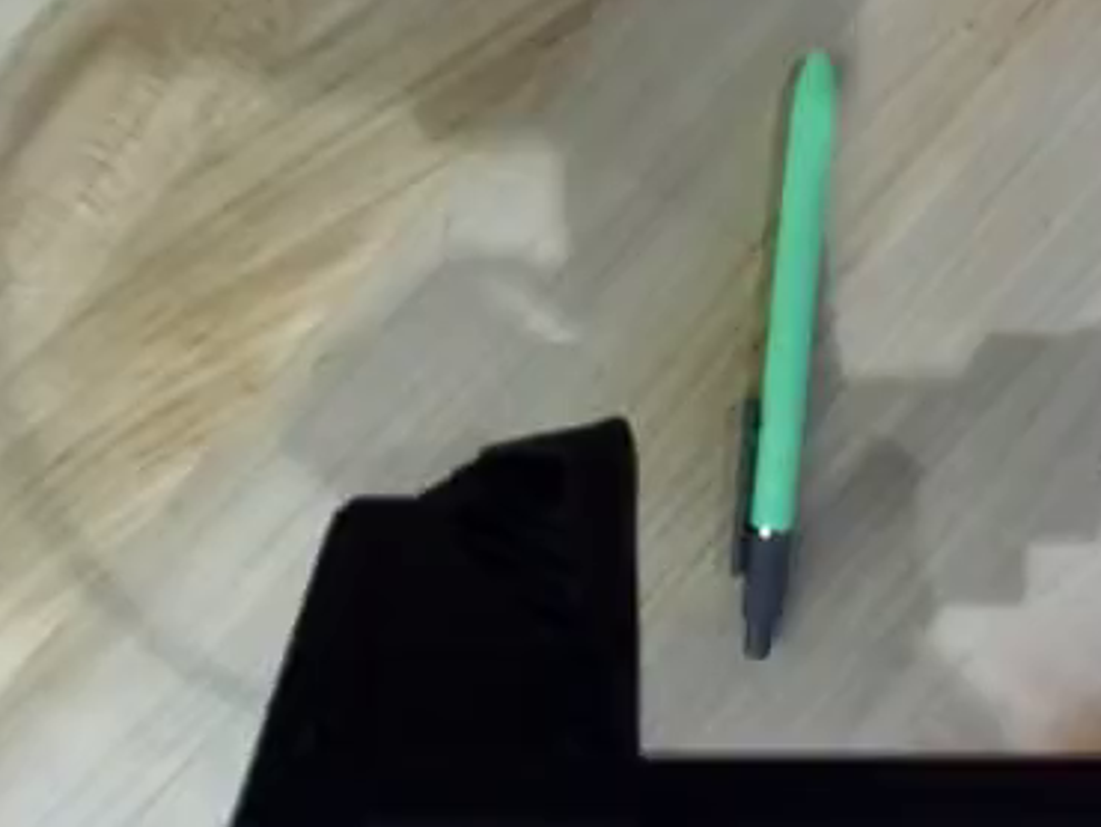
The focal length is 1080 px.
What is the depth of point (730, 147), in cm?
25.7
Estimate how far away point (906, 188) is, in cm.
26.2
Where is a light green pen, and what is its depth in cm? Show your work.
Position in the image: (775, 412)
Edge pixels: (749, 652), (814, 52)
Apparent size = sqrt((814 - 749)^2 + (652 - 52)^2) = 604 px
True size: about 14.5 cm
Depth = focal length * true size / apparent size = 1080 * 14.5 / 604 = 25.9 cm
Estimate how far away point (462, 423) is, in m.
0.261
